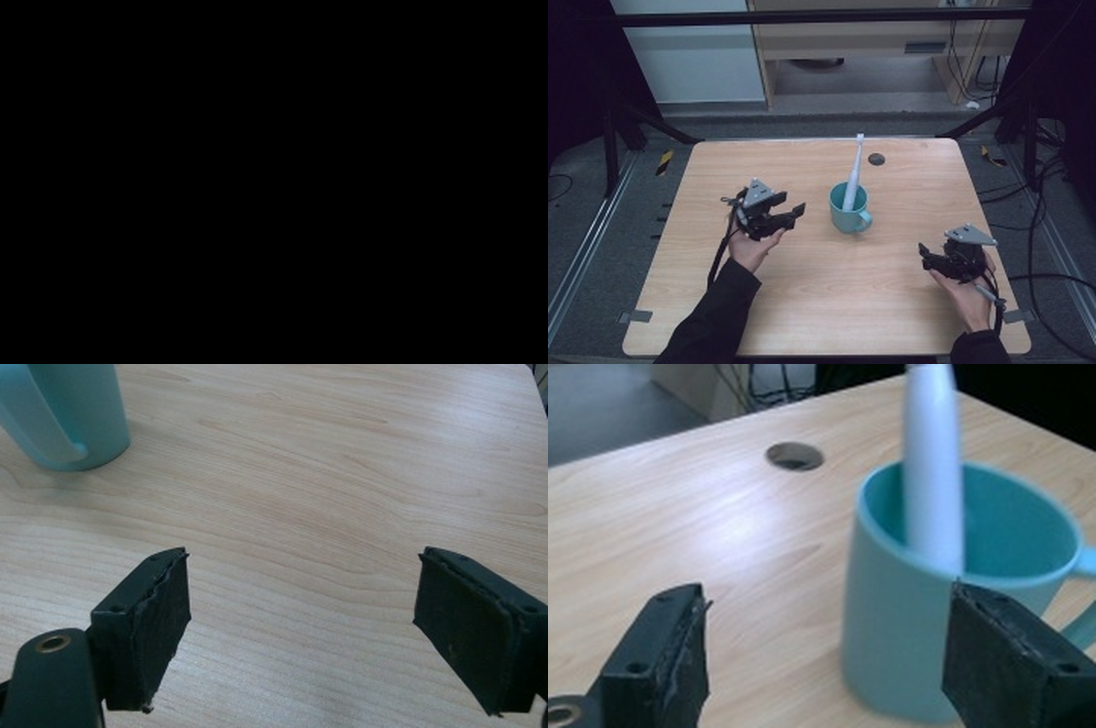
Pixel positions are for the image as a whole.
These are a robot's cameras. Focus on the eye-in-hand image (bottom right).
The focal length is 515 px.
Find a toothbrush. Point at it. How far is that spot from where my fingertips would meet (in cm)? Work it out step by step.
Where the fingertips would meet: at (816, 627), depth ≈ 11.4 cm
Toothbrush: at (931, 440), depth ≈ 21.4 cm
Ahead = object depth - fingertip depth = 21.4 - 11.4 = 10.0 cm
Right of the fingertips ≈ 5.7 cm
Down from the fingertips ≈ -7.1 cm
Straight-line distance = √(ahead² + right² + down²) = √(10.0² + 5.7² + (-7.1)²) = 13.5 cm
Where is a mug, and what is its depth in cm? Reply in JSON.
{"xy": [934, 613], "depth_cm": 20.2}
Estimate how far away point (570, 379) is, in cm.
196.6
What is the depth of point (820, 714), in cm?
24.7
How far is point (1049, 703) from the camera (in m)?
0.070
